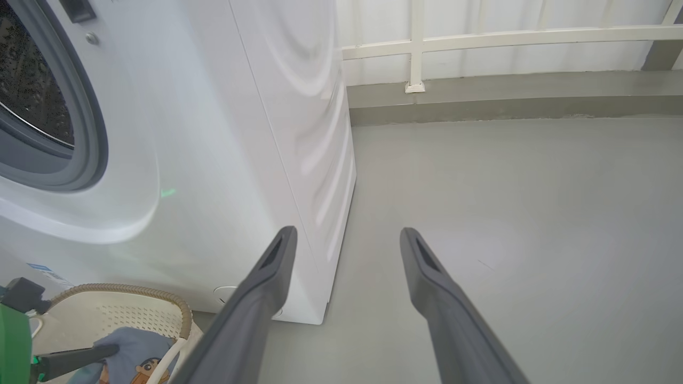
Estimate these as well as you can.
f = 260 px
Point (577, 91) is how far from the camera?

71.1 centimetres

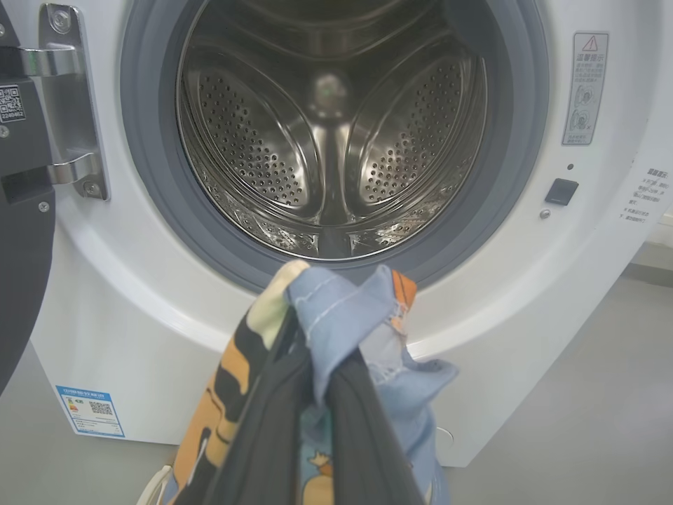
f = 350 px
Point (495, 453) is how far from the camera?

53.5 centimetres

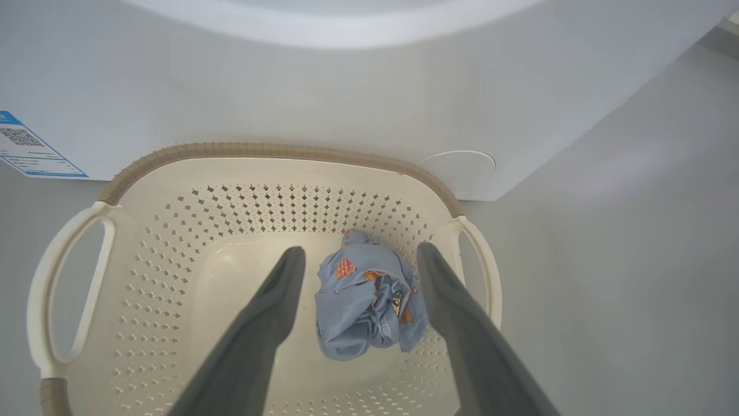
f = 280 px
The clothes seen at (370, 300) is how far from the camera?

21.8 centimetres

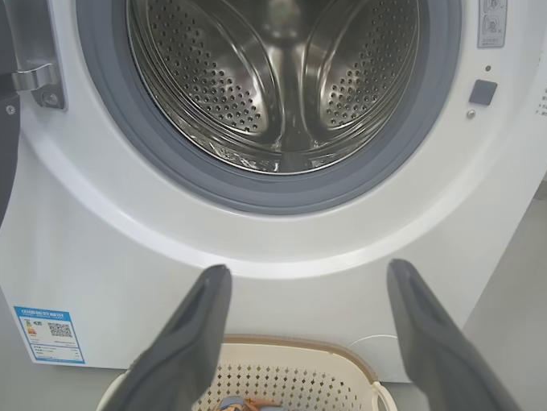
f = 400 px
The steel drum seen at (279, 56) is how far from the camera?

59.3 centimetres

